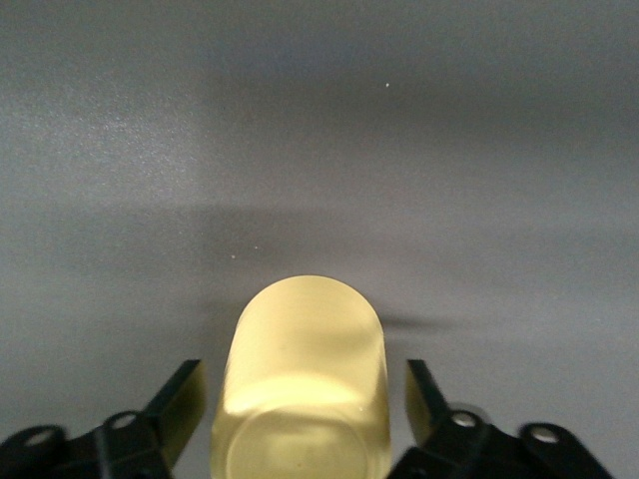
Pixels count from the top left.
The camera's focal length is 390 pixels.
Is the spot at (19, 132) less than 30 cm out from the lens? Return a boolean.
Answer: True
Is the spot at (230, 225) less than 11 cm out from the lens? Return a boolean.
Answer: False
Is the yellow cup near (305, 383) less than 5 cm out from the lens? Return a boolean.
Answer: False
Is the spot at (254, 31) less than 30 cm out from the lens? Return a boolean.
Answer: True
